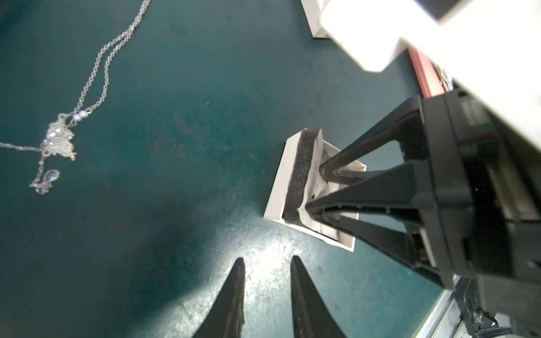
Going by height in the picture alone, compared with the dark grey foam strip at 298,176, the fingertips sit lower.
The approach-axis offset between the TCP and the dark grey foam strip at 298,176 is 6.8 cm.
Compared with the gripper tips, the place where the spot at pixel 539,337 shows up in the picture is lower.
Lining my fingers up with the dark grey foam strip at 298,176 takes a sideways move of 2.4 cm right.
